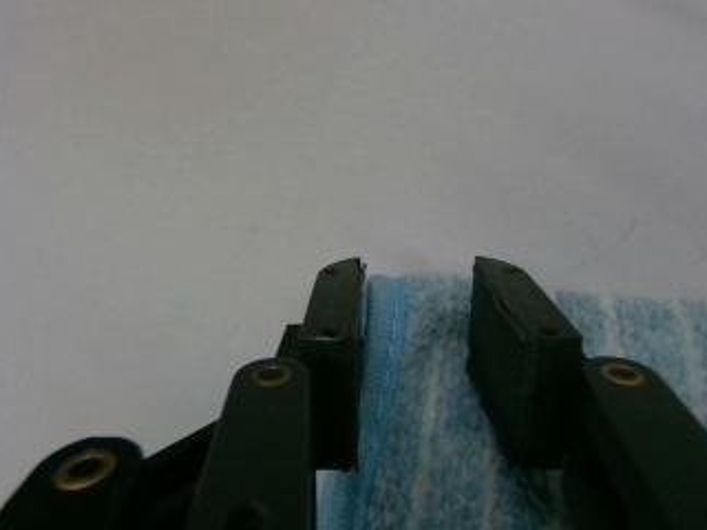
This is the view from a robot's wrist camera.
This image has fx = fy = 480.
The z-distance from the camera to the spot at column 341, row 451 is 0.08 m.
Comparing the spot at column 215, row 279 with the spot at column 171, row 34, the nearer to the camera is the spot at column 215, row 279.
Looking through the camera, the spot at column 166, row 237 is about 0.15 m away.
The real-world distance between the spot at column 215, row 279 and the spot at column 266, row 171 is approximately 0.04 m.
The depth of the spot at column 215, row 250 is 0.14 m.
